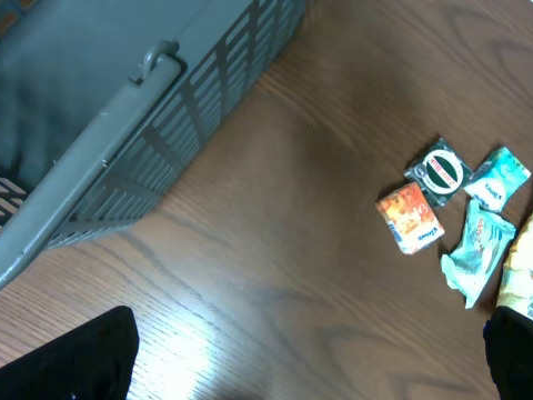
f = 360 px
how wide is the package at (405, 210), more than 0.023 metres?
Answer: Yes.
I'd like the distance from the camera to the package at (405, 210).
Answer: Approximately 43.0 centimetres.
